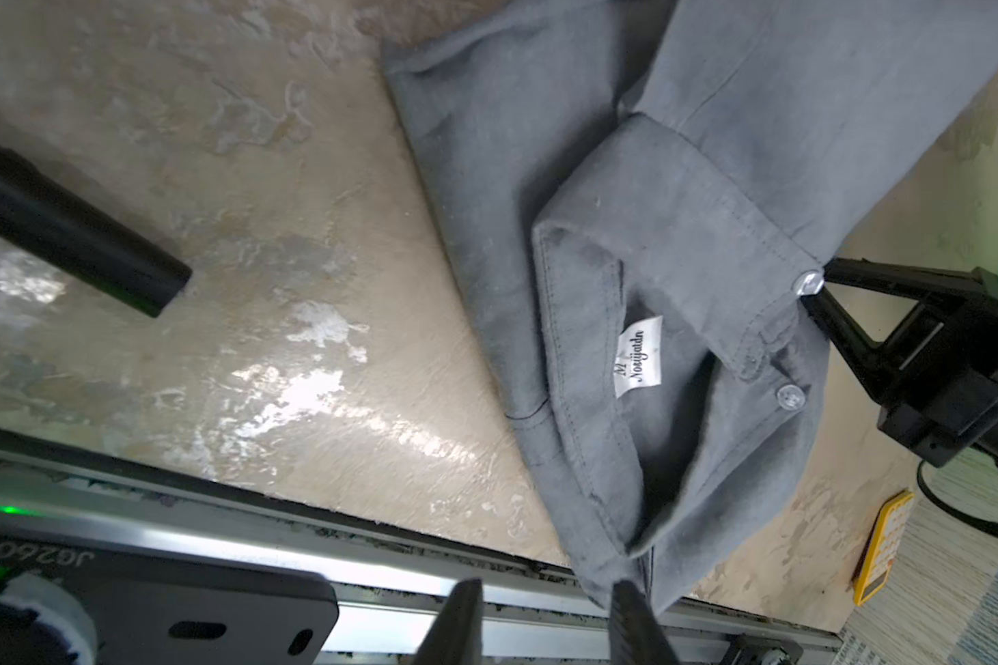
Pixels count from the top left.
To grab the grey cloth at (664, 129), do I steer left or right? Right.
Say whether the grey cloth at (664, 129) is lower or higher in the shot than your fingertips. Higher.
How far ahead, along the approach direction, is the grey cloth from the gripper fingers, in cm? 10.7 cm.
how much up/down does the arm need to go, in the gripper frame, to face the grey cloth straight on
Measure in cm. 7.9 cm up.
